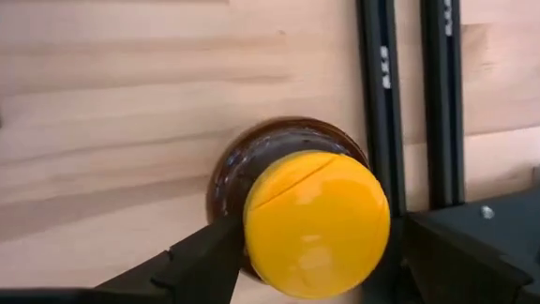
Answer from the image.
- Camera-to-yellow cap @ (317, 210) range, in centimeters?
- about 9 centimetres
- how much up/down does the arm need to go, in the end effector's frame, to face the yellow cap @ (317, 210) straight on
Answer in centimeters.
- 1 centimetre up
